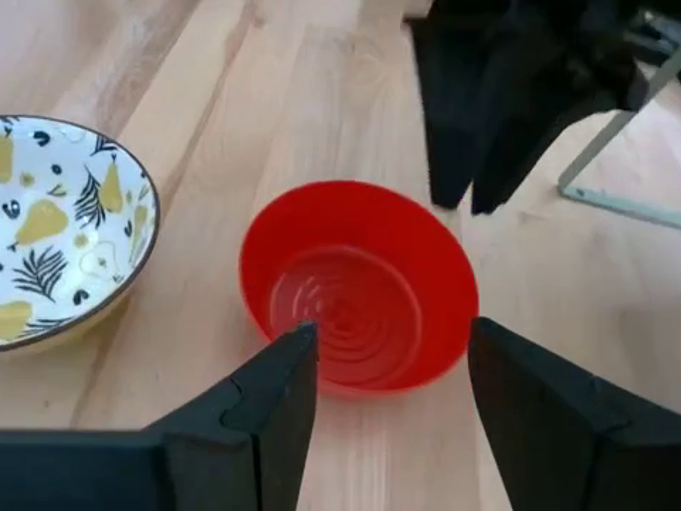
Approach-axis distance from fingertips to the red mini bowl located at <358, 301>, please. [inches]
5.4 inches

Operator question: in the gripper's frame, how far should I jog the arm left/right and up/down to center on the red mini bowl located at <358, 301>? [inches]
left by 0.1 inches, then down by 2.3 inches

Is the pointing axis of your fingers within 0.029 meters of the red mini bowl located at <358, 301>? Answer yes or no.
no

